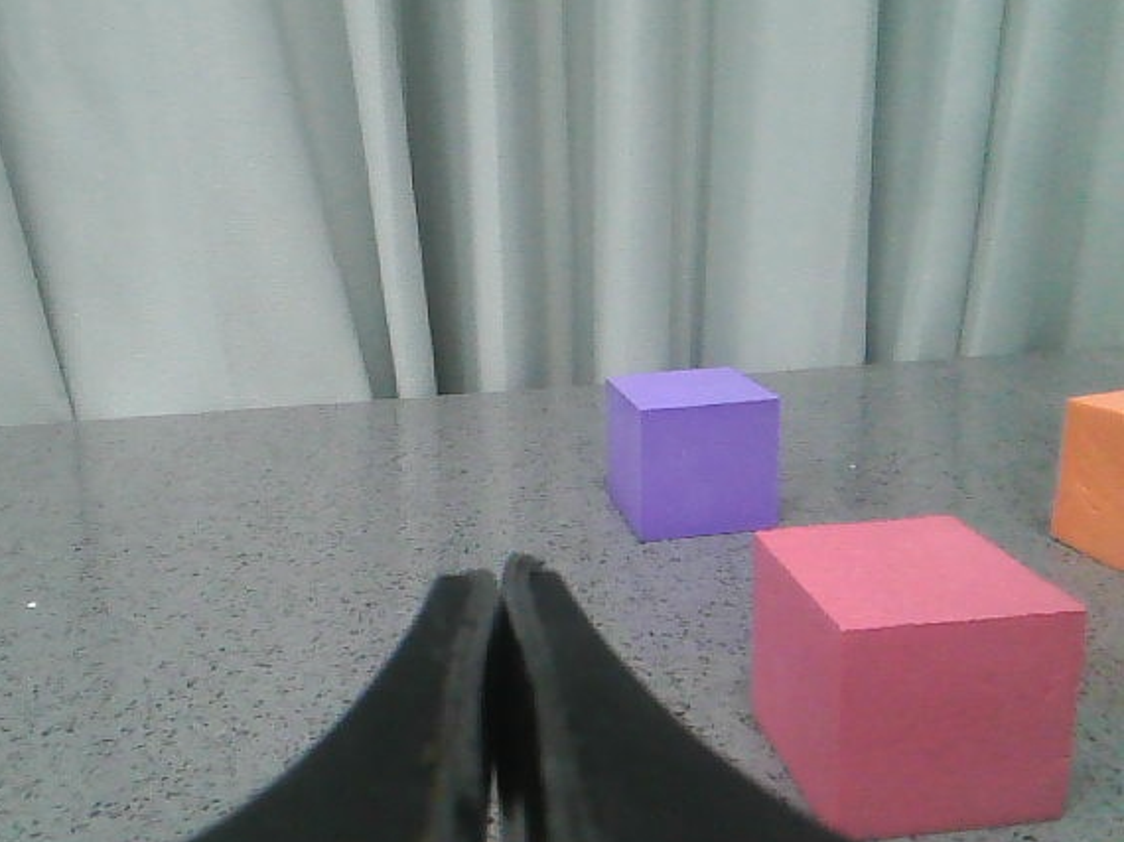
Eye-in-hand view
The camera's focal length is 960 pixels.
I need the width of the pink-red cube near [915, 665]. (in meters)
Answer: Roughly 0.088 m.
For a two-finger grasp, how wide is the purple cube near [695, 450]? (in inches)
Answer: 3.1 in wide.
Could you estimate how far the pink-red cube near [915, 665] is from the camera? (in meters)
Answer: The pink-red cube near [915, 665] sits about 0.228 m away.
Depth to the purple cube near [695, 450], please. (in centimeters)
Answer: Around 40.8 cm.
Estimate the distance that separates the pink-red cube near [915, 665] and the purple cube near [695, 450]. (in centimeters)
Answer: approx 18.6 cm
